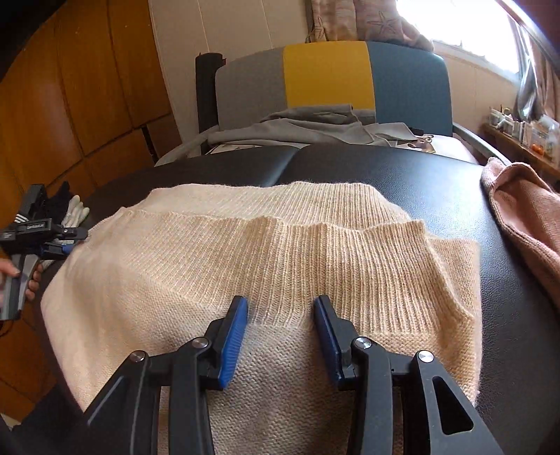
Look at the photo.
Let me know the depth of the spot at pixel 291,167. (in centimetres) 32.6
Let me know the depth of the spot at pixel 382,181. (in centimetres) 25.3
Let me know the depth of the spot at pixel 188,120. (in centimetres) 122.6
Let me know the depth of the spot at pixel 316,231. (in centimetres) 13.7
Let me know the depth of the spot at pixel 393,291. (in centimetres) 10.3
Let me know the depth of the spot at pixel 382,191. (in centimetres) 23.6
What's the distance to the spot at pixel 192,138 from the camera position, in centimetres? 83.0
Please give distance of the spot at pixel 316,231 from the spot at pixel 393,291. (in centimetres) 6.1
